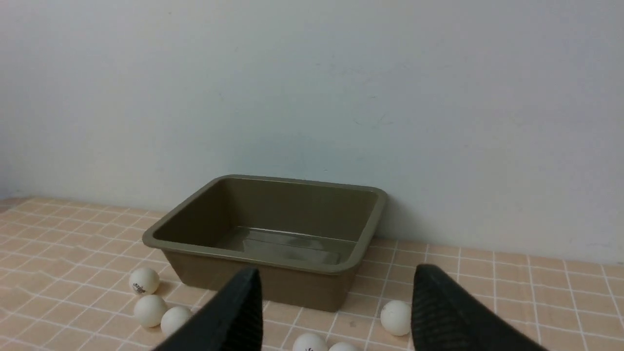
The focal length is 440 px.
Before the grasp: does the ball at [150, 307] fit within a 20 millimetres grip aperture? No
